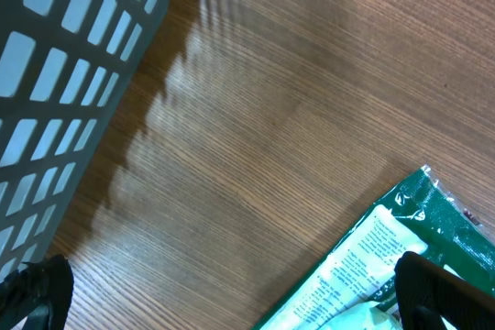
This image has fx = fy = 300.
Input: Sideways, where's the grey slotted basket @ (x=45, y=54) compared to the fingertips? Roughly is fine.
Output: 9 cm left or so.
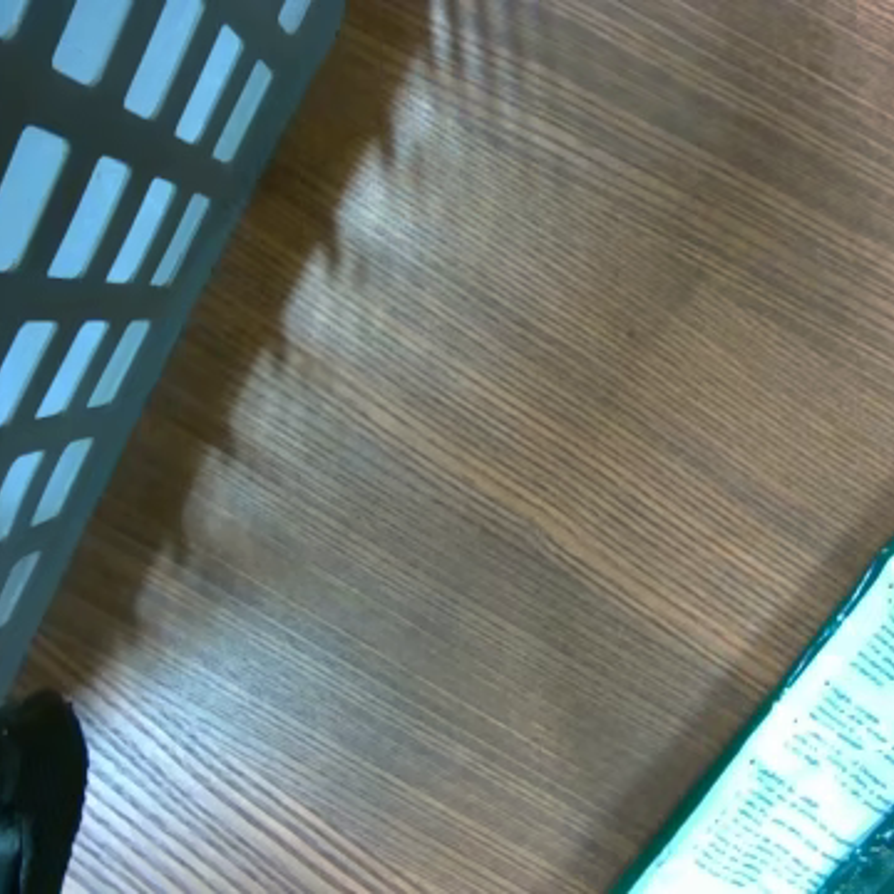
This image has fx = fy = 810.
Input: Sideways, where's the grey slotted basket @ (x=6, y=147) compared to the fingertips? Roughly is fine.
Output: 9 cm left or so.
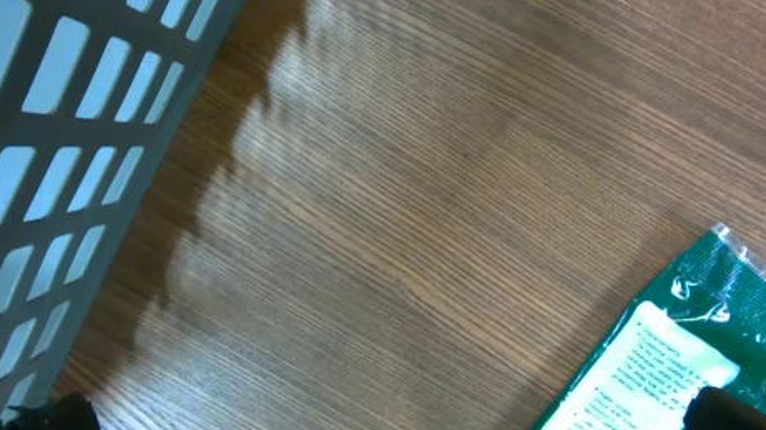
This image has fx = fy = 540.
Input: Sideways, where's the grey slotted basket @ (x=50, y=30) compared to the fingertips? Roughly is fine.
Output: 9 cm left or so.
